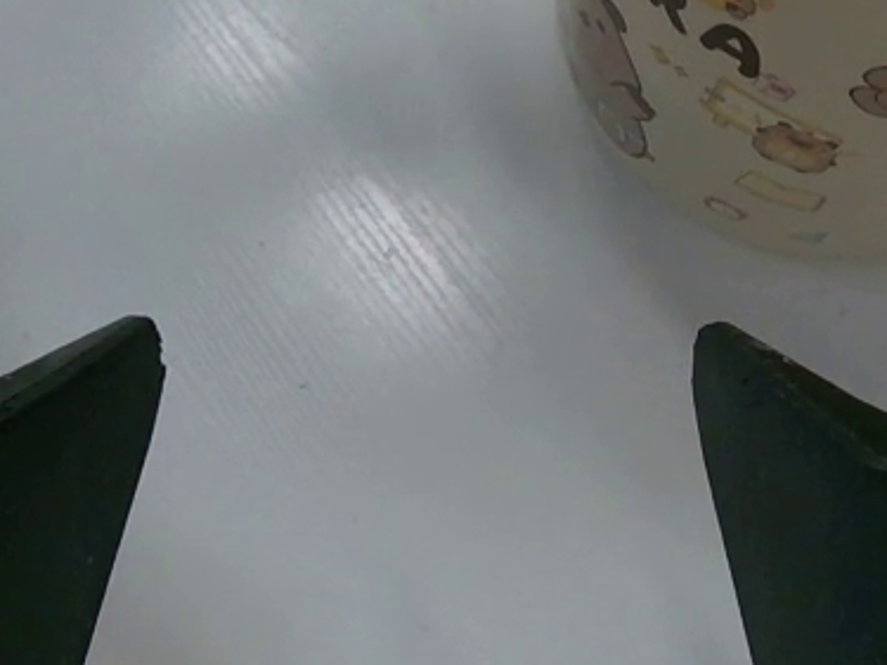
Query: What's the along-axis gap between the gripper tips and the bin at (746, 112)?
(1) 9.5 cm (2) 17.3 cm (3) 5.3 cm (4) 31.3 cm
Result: 1
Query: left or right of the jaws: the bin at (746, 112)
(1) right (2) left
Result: 1
